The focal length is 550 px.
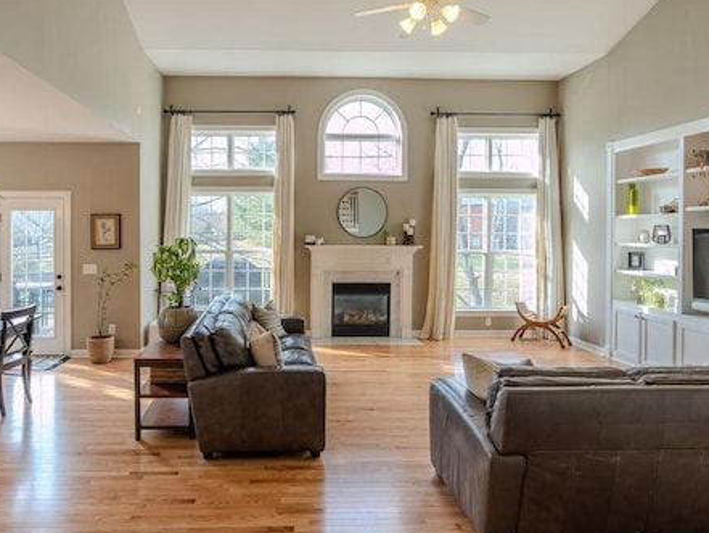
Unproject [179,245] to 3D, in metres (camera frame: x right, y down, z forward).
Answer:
(-1.84, -0.22, 5.68)

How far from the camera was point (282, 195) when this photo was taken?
7779 millimetres

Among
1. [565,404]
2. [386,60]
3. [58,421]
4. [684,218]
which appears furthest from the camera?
[386,60]

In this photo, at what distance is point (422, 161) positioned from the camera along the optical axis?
815 centimetres

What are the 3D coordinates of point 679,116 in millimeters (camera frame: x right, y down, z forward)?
(3435, -1588, 5872)

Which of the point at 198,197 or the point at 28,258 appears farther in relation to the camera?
the point at 198,197

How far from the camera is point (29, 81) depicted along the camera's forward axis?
158 inches

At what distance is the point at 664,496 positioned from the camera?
8.71 ft

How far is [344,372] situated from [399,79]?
445 cm

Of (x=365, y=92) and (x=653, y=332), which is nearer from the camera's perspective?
(x=653, y=332)

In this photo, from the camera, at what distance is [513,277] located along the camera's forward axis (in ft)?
27.8

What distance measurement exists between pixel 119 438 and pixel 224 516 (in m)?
1.50

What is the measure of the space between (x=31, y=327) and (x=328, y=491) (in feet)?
10.6

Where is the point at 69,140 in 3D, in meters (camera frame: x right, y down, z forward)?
(-3.43, -1.51, 6.45)

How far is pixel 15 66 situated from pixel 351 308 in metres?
5.36

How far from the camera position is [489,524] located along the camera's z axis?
8.67 ft

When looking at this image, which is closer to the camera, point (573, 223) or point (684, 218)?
point (684, 218)

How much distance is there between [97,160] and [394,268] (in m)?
4.22

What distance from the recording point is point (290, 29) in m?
6.54

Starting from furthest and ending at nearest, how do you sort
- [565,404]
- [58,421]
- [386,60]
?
[386,60] > [58,421] > [565,404]

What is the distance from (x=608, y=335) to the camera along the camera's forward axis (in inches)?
276

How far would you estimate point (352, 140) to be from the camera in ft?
26.7

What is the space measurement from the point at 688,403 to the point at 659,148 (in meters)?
4.82
